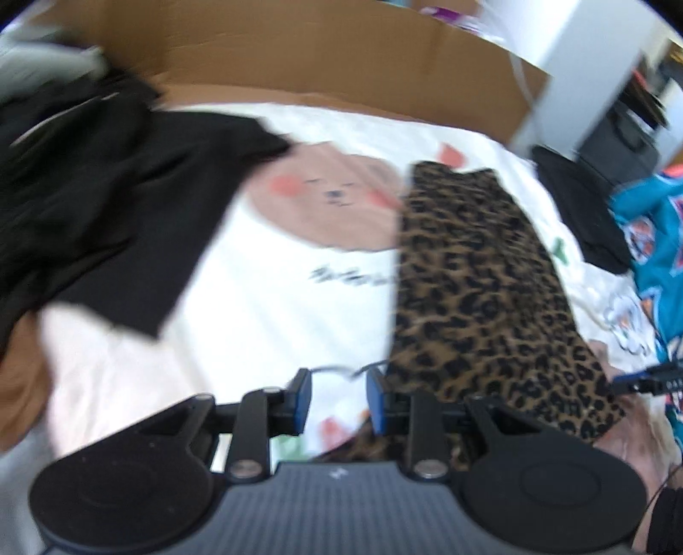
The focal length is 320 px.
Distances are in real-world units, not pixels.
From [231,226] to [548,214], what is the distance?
52.4 centimetres

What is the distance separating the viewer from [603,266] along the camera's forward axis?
1.436 ft

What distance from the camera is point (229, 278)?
0.898 feet

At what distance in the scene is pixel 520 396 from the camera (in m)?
0.26

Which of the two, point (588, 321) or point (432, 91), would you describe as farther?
point (432, 91)

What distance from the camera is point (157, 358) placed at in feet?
0.72

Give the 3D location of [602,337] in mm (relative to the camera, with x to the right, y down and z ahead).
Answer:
(416, 57, 361)

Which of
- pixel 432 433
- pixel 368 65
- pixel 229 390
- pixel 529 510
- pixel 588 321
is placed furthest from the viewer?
pixel 368 65

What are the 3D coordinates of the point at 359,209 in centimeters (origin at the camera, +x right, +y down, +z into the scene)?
(2.5, -10.6, 35.0)

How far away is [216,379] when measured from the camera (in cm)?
22.8

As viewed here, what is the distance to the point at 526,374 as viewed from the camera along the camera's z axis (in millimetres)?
275

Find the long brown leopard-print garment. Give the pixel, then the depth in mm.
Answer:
[478, 278], 317 mm

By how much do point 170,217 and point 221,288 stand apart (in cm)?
9.9

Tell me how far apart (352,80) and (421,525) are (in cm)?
63.8

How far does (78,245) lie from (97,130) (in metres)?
0.17

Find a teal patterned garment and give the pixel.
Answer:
(653,239)

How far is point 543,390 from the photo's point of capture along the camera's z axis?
0.899 feet

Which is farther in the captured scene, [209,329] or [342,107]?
[342,107]

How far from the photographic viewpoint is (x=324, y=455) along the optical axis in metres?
0.20

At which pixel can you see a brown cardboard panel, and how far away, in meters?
[320,56], 0.446 meters
